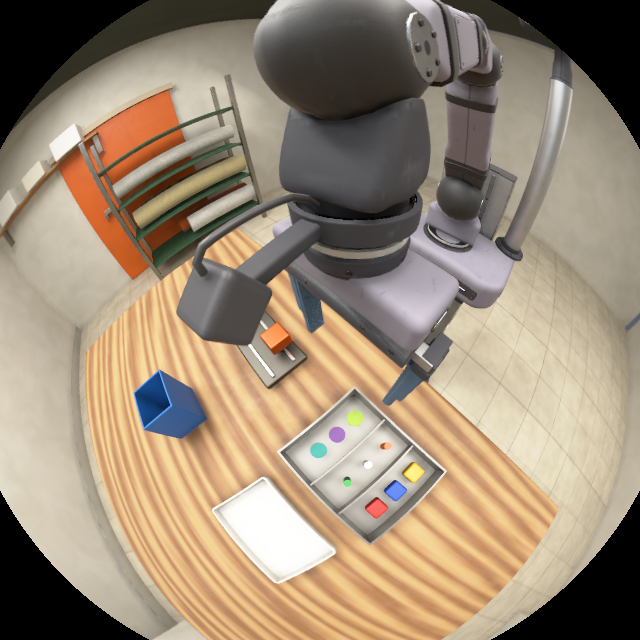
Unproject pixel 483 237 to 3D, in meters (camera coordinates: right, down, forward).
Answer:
(0.422, -0.213, 0.426)

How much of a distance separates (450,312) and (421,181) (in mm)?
759

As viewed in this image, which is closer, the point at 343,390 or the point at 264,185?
the point at 343,390

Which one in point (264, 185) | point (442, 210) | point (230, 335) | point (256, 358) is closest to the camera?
point (230, 335)

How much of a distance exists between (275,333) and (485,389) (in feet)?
4.714

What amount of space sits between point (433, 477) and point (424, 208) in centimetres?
292.6

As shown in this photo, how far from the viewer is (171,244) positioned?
2.102m

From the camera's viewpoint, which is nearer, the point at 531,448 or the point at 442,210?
the point at 442,210

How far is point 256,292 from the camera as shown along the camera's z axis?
0.229ft

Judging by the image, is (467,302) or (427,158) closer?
(427,158)

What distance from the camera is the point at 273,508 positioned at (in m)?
0.321

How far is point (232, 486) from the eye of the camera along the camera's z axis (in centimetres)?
35.2

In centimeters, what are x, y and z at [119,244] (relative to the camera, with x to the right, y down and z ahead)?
(-252.3, -95.0, 180.8)

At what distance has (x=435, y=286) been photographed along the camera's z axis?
0.101 meters

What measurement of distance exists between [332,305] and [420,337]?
7.1 centimetres

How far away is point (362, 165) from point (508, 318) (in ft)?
6.783

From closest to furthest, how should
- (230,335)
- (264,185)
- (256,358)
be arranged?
(230,335) → (256,358) → (264,185)

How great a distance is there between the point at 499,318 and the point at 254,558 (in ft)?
6.749

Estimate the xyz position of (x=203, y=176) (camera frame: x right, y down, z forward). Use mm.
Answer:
(-1226, -1510, 1724)

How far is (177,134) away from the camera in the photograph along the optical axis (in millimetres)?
1489

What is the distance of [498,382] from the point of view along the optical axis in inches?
44.23

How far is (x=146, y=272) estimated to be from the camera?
2258 millimetres

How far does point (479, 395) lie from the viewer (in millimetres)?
1107
